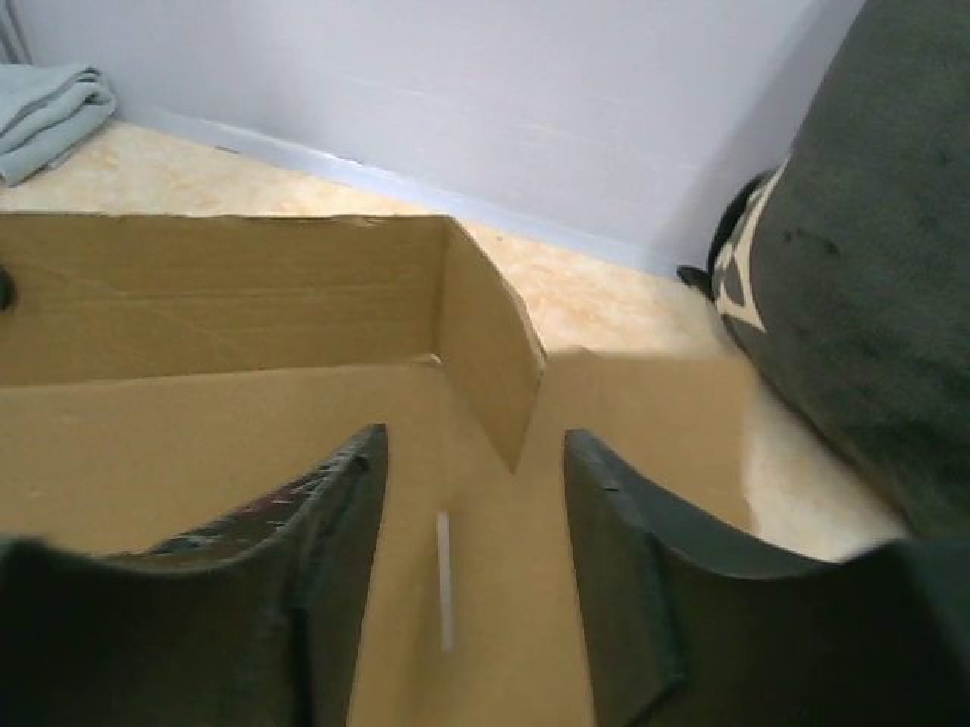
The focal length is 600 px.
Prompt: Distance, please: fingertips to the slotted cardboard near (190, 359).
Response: Approximately 0.108 m.

